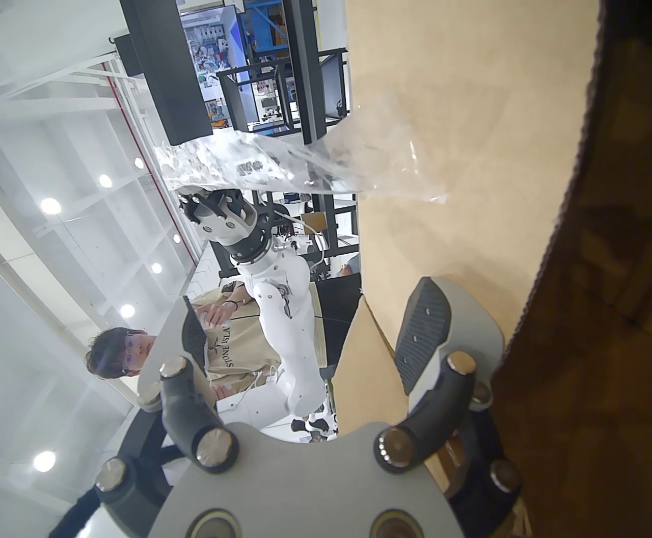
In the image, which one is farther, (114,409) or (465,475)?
(114,409)

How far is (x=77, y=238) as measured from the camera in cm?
308.8

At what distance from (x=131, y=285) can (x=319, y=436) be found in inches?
144.13

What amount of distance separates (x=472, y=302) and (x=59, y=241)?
4306 mm

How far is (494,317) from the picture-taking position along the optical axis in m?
0.07

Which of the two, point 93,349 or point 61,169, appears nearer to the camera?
point 93,349

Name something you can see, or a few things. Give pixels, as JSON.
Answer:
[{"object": "thin clear bag", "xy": [305, 162]}]

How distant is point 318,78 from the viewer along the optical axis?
0.52m

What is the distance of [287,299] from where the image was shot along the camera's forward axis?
0.41 m

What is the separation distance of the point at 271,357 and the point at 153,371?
840mm

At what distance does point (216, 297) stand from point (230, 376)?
0.946ft

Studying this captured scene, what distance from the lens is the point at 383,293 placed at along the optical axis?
155 mm

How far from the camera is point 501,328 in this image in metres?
0.07

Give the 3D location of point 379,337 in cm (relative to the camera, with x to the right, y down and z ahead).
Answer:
(4.0, 5.1, 17.2)

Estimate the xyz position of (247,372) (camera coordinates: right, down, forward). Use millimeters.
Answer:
(-257, 373, 856)

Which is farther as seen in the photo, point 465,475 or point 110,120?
point 110,120

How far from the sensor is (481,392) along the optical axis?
6.7 cm

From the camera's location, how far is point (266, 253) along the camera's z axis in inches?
14.15
